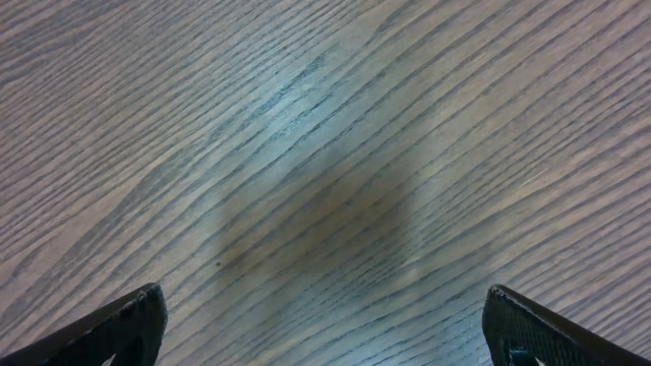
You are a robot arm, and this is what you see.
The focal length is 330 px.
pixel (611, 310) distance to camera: 179 millimeters.
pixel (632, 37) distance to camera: 170 millimeters.
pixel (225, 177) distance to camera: 177 millimeters.
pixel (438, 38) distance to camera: 171 millimeters.
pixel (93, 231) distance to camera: 179 millimeters.
